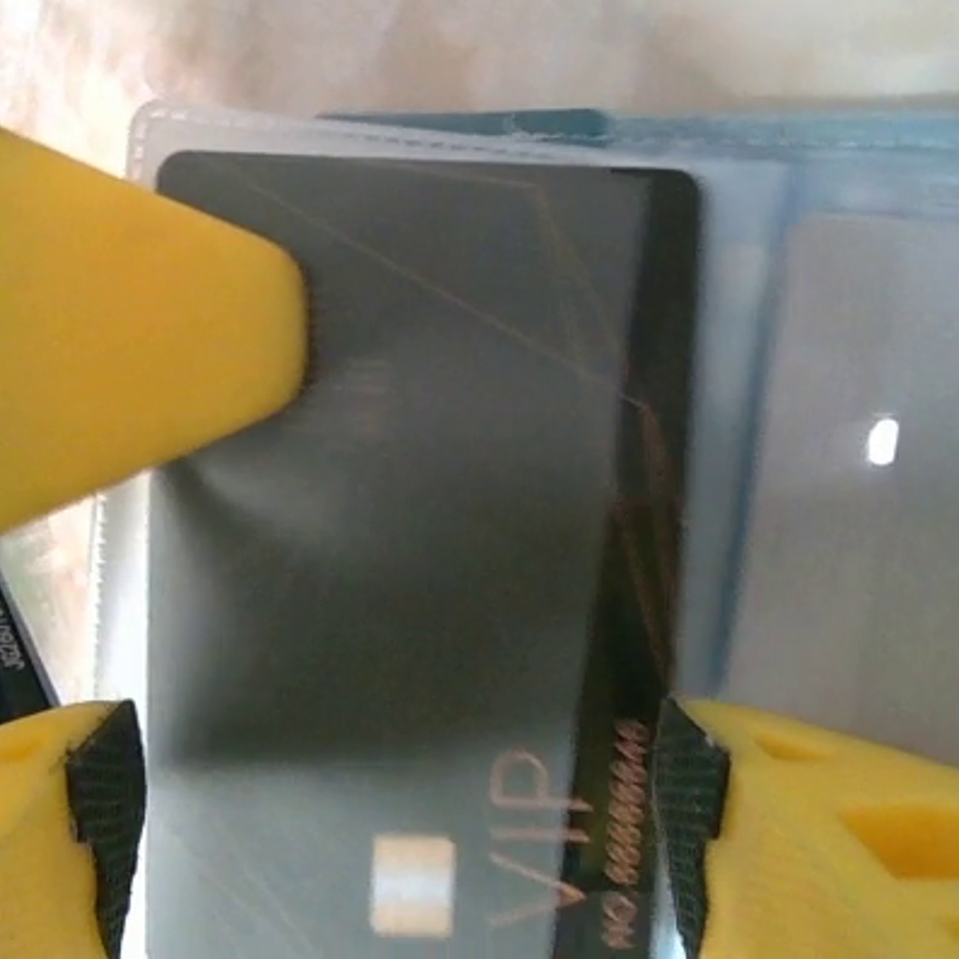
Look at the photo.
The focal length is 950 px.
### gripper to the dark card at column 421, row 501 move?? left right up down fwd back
0.002 metres to the right; 0.021 metres up; 0.013 metres forward

